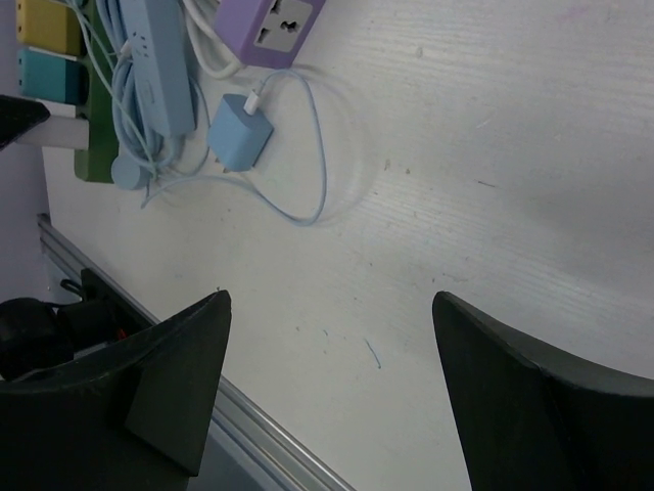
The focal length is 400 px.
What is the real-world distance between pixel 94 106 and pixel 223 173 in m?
0.148

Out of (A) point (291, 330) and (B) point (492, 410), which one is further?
(A) point (291, 330)

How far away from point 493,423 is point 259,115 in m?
0.270

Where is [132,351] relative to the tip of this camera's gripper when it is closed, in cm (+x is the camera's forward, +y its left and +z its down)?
(-6.1, 4.4, 0.4)

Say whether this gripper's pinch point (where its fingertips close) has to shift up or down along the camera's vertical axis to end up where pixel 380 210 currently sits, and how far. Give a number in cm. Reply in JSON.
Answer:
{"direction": "up", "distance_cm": 4.5}

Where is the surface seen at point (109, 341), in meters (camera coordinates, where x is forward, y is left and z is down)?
(0.551, 0.312, 0.123)

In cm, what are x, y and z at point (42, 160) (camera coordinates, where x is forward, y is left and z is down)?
(67.8, 50.0, -15.7)

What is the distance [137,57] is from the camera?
0.329 meters

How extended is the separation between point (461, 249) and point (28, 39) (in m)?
0.411

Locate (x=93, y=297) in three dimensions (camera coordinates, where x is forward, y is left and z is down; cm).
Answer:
(59.5, 36.1, 6.7)

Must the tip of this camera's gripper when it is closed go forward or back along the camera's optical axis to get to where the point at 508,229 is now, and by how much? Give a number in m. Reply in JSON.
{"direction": "forward", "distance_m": 0.064}

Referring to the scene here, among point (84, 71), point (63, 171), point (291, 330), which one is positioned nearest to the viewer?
point (291, 330)

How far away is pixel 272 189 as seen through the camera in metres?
0.320

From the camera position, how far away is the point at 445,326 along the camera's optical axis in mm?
134

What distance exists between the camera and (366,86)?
248 millimetres

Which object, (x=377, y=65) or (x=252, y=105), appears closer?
(x=377, y=65)

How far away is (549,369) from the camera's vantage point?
0.076 metres

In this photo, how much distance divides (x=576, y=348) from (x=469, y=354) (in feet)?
0.429

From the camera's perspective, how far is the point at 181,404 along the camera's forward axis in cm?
10.2

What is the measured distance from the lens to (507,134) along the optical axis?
7.99 inches

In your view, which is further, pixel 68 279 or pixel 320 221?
pixel 68 279

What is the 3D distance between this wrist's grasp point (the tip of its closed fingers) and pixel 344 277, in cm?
14.4

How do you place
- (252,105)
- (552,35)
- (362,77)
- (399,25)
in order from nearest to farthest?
(552,35)
(399,25)
(362,77)
(252,105)

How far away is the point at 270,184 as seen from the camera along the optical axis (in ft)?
1.053

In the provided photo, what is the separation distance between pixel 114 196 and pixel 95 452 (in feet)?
1.683

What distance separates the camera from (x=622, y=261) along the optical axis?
183 millimetres

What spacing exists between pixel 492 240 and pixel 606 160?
0.213 feet
